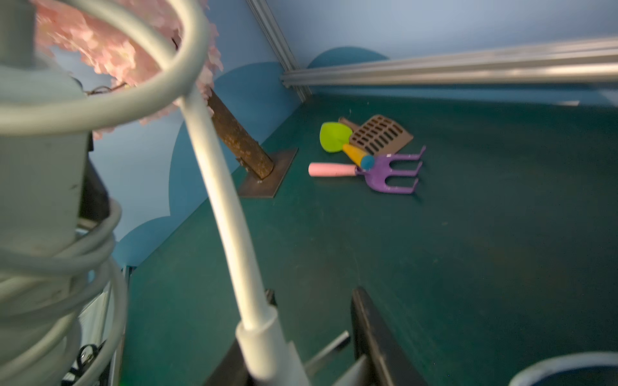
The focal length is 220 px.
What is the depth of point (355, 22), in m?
0.452
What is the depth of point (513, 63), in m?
0.276
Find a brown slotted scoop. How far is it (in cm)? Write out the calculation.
Pixel: (380, 135)
Edge pixels: (349, 137), (408, 133)
Apparent size = √((408 - 349)² + (137 - 133)²) = 59 px
Physical size ≈ 10.8 cm
Depth = focal length × physical size / apparent size = 220 × 10.8 / 59 = 40.3 cm
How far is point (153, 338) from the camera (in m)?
0.386
